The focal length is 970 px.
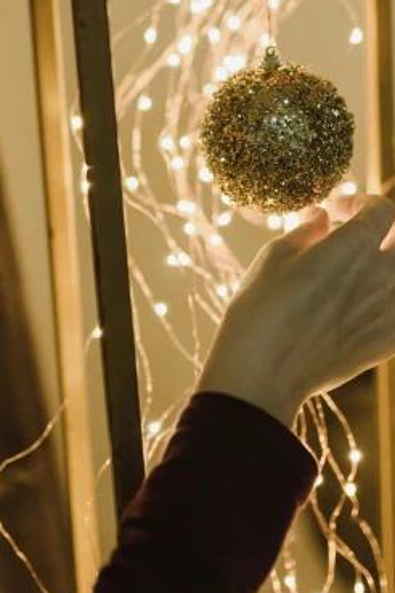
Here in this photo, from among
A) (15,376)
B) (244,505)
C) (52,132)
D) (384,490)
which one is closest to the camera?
(244,505)

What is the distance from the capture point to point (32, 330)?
1.29 m

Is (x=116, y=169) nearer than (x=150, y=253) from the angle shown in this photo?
Yes

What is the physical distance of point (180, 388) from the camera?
4.58ft

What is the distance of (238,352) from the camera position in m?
0.56

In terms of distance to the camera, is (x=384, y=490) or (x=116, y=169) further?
(x=384, y=490)

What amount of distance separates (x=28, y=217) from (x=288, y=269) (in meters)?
0.77

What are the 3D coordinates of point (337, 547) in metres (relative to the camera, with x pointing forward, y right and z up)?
(1.30, 0.19, -0.33)

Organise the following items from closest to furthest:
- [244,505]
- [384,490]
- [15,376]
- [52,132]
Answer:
[244,505] < [52,132] < [384,490] < [15,376]

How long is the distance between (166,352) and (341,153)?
81 centimetres

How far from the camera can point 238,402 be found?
55 centimetres

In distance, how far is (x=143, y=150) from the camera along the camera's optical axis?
134 centimetres

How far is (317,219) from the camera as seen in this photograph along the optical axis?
615 millimetres

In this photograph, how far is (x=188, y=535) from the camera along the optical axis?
1.75 feet

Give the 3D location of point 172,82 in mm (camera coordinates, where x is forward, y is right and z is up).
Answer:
(1277, -34, 284)

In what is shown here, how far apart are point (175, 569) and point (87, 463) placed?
0.97ft

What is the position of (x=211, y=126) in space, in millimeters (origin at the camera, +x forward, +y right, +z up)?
(618, 9, 109)

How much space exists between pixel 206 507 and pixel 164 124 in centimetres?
86

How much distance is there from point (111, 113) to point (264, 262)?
5.1 inches

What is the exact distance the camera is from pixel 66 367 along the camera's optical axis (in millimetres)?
790

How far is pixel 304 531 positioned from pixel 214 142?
0.89 meters

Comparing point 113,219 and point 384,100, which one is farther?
point 384,100

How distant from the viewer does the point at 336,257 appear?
577 mm
